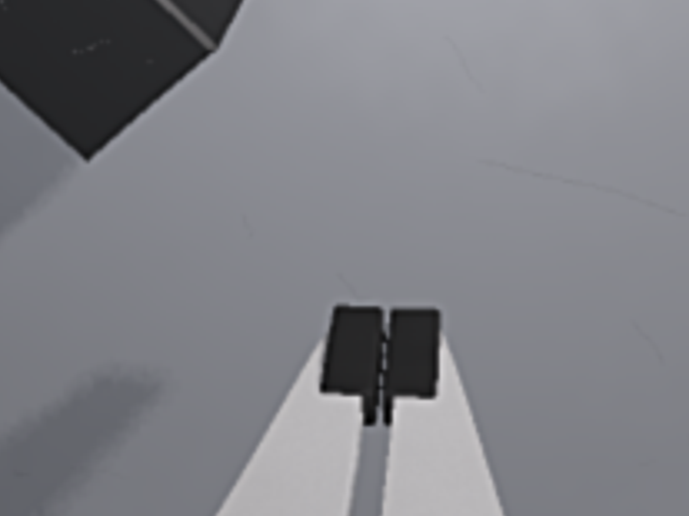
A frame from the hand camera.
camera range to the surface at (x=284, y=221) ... 17.4 centimetres
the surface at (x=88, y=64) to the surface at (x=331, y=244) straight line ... 7.2 centimetres
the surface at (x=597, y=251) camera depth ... 17.0 centimetres
